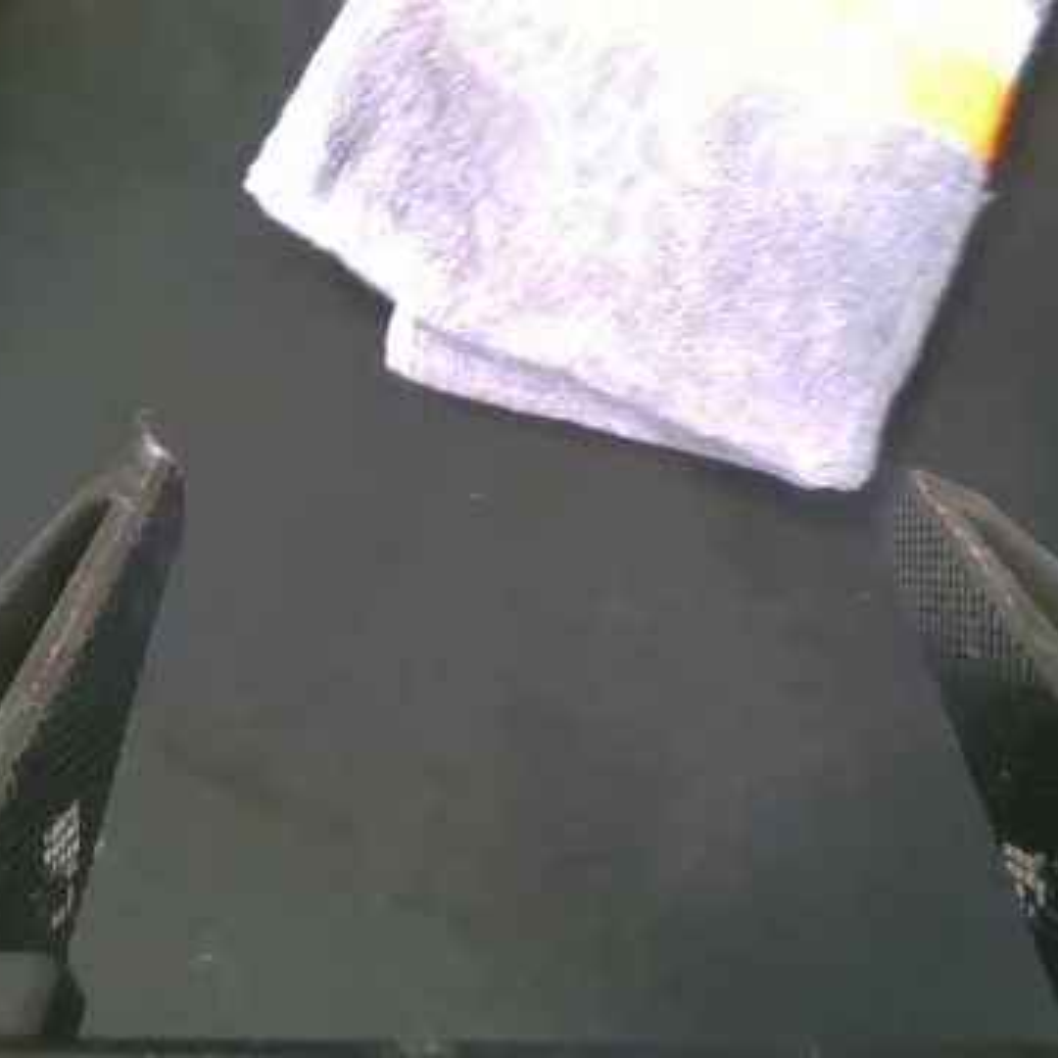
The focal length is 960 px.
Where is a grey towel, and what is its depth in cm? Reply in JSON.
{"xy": [642, 189], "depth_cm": 24.0}
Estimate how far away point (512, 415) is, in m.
0.29
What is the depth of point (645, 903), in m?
0.29
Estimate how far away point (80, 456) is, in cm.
30.7
